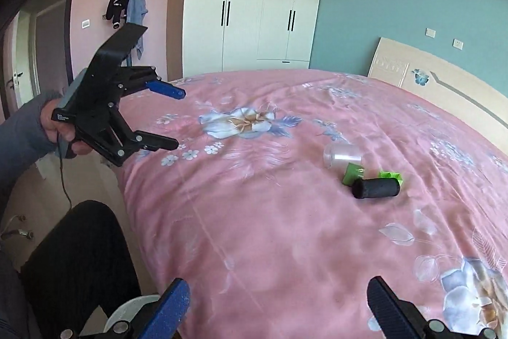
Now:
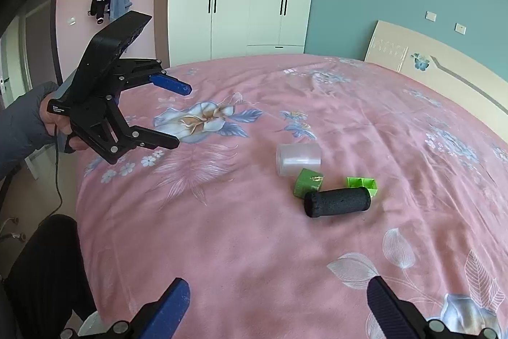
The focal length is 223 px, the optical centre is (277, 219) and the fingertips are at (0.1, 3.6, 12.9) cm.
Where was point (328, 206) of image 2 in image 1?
[372, 190]
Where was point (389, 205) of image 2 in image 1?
[412, 193]
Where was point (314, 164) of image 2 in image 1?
[356, 160]
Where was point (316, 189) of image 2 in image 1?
[362, 177]
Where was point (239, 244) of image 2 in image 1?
[314, 213]
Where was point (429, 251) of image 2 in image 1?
[444, 226]
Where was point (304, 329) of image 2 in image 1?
[375, 270]
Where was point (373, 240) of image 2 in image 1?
[405, 216]
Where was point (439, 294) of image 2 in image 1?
[457, 254]
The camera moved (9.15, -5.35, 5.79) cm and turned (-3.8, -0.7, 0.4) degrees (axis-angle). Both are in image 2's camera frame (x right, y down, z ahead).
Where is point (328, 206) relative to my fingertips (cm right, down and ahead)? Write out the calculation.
Same point in image 1: (372, 190)
Lens distortion: too large to triangulate
Estimated depth ~ 26.0 cm
Right of the camera ~ 6.1 cm
Down from the camera ~ -1.5 cm
From the fingertips = (right, down, depth) - fingertips = (6.1, -1.5, 26.0) - (0.1, 3.6, 12.9) = (6.0, -5.1, 13.1) cm
Between the fingers? no
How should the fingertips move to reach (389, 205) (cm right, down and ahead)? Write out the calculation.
Same point in image 1: (412, 193)
Lens distortion: too large to triangulate
Estimated depth ~ 29.6 cm
Right of the camera ~ 16.5 cm
Down from the camera ~ -2.1 cm
From the fingertips = (right, down, depth) - fingertips = (16.5, -2.1, 29.6) - (0.1, 3.6, 12.9) = (16.4, -5.7, 16.7) cm
Between the fingers? no
